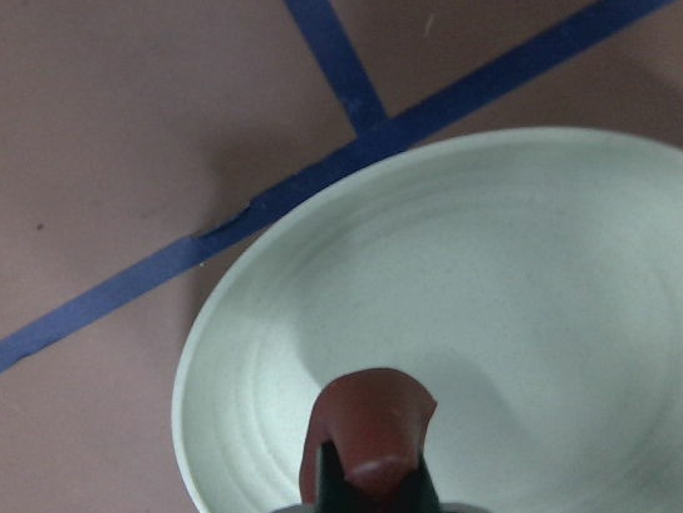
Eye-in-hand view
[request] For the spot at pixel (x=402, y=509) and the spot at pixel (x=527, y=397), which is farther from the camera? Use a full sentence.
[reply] Comparing the spot at pixel (x=402, y=509) with the spot at pixel (x=527, y=397), the object at greater depth is the spot at pixel (x=527, y=397).
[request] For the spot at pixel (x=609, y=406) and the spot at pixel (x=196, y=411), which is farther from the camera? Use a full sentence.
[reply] Comparing the spot at pixel (x=609, y=406) with the spot at pixel (x=196, y=411), the object at greater depth is the spot at pixel (x=609, y=406).
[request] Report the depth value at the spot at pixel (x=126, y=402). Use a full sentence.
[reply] Seen from the camera, the spot at pixel (x=126, y=402) lies at a depth of 20.3 cm.
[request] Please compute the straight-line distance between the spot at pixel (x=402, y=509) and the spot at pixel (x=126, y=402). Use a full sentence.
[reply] Taking depth into account, the spot at pixel (x=402, y=509) and the spot at pixel (x=126, y=402) are 11.7 cm apart.
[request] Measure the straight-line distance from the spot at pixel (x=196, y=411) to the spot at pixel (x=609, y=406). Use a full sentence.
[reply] In the real scene, the spot at pixel (x=196, y=411) and the spot at pixel (x=609, y=406) are separated by 14.2 cm, point to point.
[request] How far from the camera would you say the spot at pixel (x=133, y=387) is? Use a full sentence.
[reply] The camera's distance to the spot at pixel (x=133, y=387) comes out to 20.0 cm.
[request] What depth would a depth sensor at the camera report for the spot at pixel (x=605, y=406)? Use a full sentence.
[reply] Along the camera's viewing axis, the spot at pixel (x=605, y=406) is 20.6 cm out.
